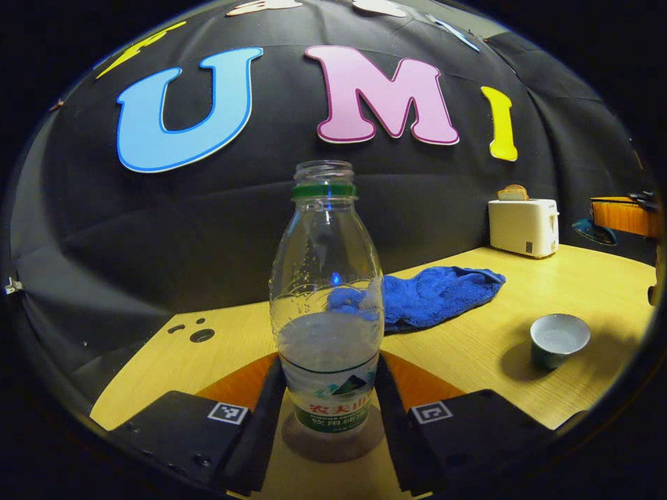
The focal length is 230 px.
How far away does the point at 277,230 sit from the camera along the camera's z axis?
36.7 centimetres

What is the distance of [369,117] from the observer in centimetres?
33.4

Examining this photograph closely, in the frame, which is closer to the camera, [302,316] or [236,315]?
[302,316]

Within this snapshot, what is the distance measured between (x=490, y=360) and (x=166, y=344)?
1.609 feet

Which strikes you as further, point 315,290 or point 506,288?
point 506,288

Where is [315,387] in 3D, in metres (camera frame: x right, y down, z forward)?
(-0.009, 0.080, 0.094)

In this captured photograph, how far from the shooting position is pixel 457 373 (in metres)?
0.17

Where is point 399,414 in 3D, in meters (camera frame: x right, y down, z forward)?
(0.029, 0.079, 0.067)

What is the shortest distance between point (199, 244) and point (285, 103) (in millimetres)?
313

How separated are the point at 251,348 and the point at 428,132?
54.6cm

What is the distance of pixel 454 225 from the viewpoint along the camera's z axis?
463 mm

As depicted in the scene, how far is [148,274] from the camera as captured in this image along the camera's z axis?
0.32 m

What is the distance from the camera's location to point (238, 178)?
31.4 centimetres

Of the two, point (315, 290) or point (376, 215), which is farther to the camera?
point (376, 215)

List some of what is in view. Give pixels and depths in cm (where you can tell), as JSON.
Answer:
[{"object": "open glazed teacup", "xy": [558, 339]}, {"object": "round coaster", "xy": [334, 440]}, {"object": "pale wood-grain table", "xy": [574, 292]}, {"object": "crumpled blue towel", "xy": [434, 295], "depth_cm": 33.3}, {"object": "clear ribbed plastic water bottle", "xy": [326, 306]}, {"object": "boxy white toaster", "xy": [524, 227]}]

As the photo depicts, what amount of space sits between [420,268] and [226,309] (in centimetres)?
42.8

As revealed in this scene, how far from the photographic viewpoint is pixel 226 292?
15.33 inches

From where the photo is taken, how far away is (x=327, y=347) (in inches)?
3.57
